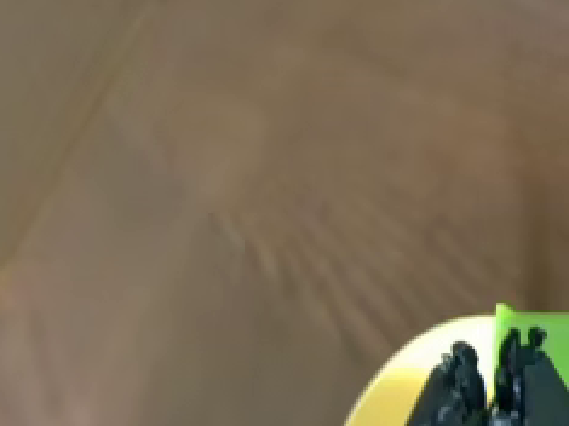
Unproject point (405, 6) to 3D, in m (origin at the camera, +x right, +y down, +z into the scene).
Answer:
(0.077, -0.132, 0.492)

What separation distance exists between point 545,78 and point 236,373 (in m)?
0.252

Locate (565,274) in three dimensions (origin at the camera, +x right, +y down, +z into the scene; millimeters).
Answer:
(116, 26, 313)

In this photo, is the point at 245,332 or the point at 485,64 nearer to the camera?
the point at 485,64

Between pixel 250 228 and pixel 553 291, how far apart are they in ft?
0.854

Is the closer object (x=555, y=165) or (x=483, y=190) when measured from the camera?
(x=555, y=165)

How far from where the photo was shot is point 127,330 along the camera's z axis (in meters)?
0.631

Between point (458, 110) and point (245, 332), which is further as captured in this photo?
point (245, 332)

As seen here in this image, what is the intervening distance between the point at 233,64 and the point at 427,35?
0.245m

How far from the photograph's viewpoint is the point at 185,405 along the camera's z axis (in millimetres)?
522

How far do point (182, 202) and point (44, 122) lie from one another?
0.325 metres

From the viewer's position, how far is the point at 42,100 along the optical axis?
896mm

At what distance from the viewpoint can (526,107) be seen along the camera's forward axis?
36.8cm

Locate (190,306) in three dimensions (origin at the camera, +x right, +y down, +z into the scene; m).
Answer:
(-0.059, 0.062, 0.567)

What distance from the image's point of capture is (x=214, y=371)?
510 mm

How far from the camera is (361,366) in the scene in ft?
1.309

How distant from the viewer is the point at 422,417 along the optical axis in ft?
0.278

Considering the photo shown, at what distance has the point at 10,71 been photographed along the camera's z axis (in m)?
0.875

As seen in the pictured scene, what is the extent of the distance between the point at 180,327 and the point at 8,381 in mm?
283

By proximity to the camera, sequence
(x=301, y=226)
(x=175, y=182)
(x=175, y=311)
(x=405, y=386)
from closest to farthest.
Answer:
(x=405, y=386) → (x=301, y=226) → (x=175, y=311) → (x=175, y=182)

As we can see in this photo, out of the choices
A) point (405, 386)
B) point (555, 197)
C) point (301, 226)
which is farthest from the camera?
point (301, 226)

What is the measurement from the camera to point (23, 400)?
0.738 metres
